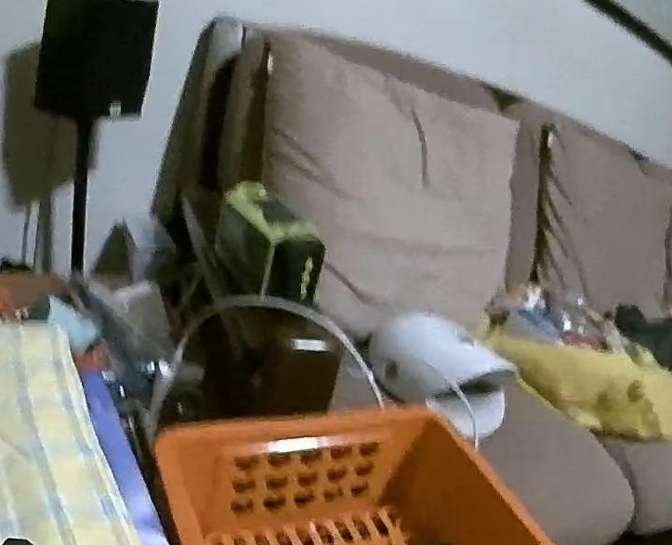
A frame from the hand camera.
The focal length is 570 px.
Which is closer: point (362,499), point (418,159)?

point (362,499)

how far away is point (257,229) from the camera in this shot
Answer in centimeters.

58

Can you tell how much farther the camera is from point (344,527) than from point (176,439)? Answer in centimeters.

6

Which has more distance from the camera: point (520,493) or point (354,288)?

point (354,288)

